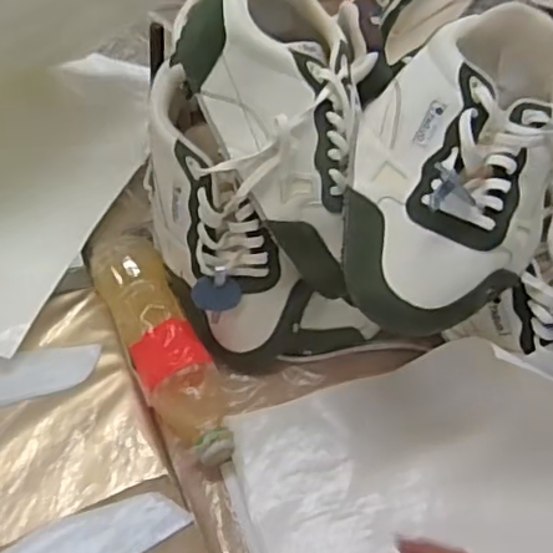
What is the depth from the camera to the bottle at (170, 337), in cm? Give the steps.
Edges: (106, 242), (220, 464)
Physical size parallel to the image plane ≈ 20.9 cm
Apparent size = √((220 − 106)² + (464 − 242)²) = 250 px
Focal length ≈ 710 px
Distance from the camera = focal length × physical size ÷ apparent size = 710 × 20.9 ÷ 250 = 59.4 cm
